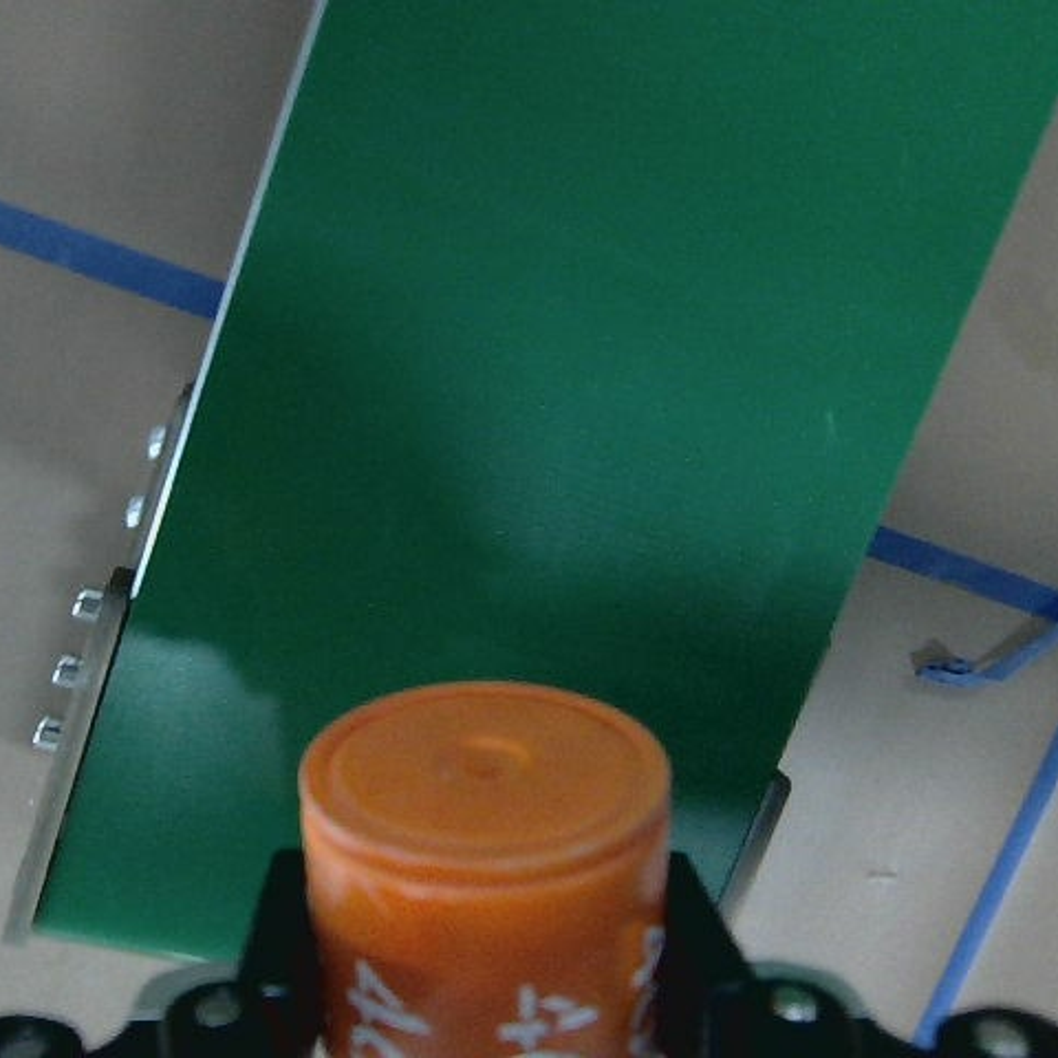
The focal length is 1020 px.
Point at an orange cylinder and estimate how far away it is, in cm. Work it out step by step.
Location: (486, 882)
Edges: (305, 870), (666, 870)
Apparent span = 666 - 305 = 361 px
Real span ≈ 4.7 cm
Distance = focal length · real span / apparent span = 1020 · 4.7 / 361 = 13.3 cm
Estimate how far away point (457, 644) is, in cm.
21.4
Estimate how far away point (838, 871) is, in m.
0.334
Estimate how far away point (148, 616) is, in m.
0.202
